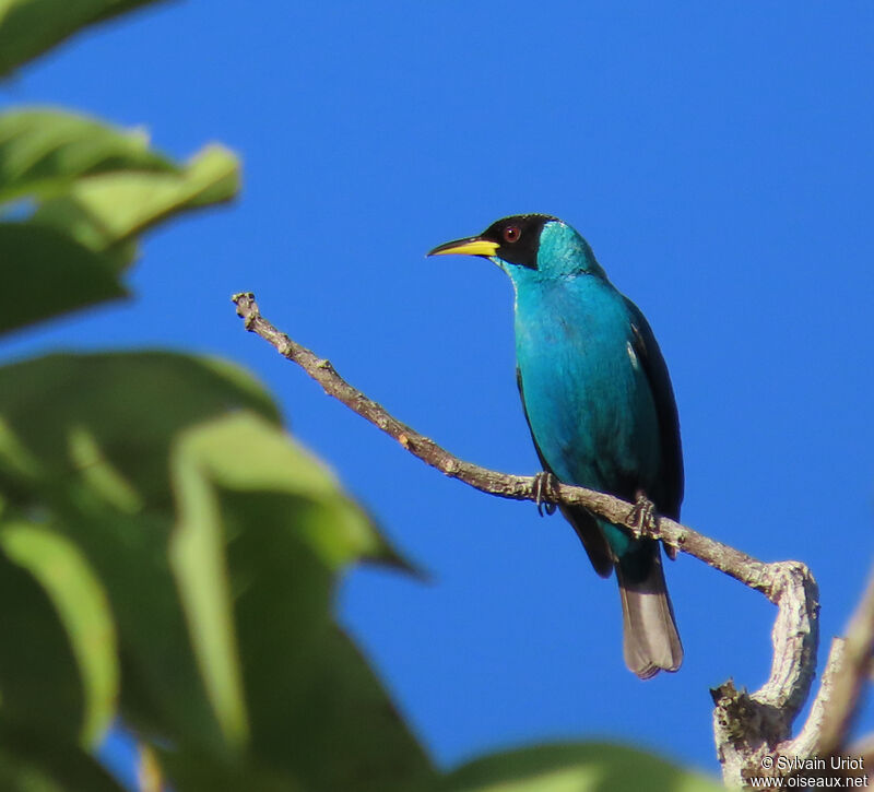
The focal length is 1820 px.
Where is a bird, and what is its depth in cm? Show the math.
Position in the image: (595, 411)
Edges: (533, 214), (674, 670)
Size in the image = sqrt((674 - 533)**2 + (670 - 214)**2) = 477 px
True size ~ 14.0 cm
Depth = focal length * true size / size in the image = 1820 * 14.0 / 477 = 53.4 cm
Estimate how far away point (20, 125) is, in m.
0.230
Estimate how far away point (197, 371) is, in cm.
22.5
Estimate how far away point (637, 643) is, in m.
0.526
